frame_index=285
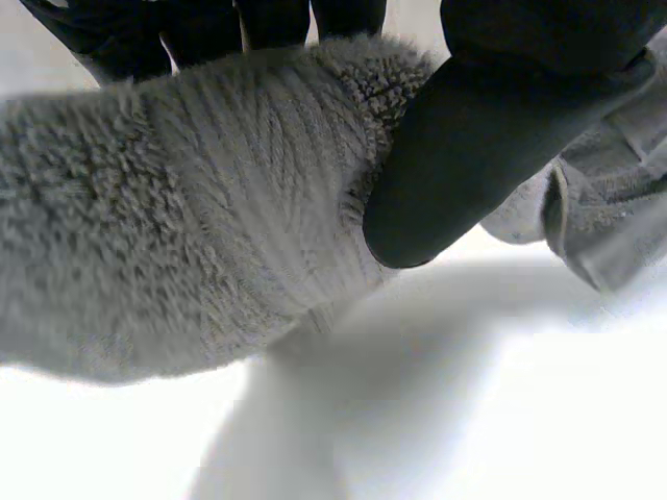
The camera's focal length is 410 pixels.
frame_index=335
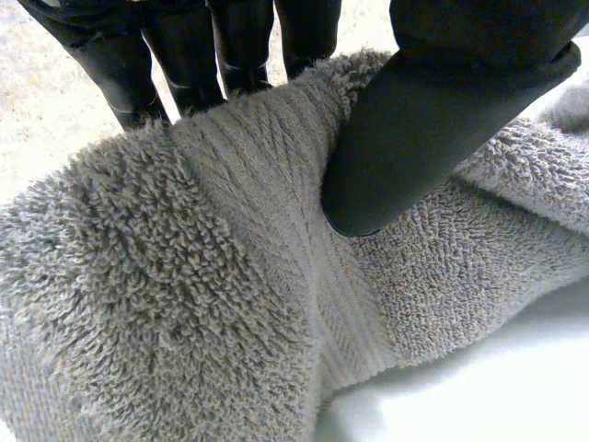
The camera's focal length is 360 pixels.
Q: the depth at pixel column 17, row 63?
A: 53.8cm.
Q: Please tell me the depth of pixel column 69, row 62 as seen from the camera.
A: 56.1cm.
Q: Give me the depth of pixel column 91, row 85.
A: 58.0cm.
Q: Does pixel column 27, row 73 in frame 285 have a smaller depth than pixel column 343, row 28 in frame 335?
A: Yes.
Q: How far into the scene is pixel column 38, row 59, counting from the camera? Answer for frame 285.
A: 50.7cm.
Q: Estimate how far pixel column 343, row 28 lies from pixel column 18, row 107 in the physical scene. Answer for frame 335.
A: 58.0cm.
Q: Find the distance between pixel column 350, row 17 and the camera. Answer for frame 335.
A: 70.1cm.
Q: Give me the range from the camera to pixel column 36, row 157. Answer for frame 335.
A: 58.2cm.
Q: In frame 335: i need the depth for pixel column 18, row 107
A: 55.5cm.
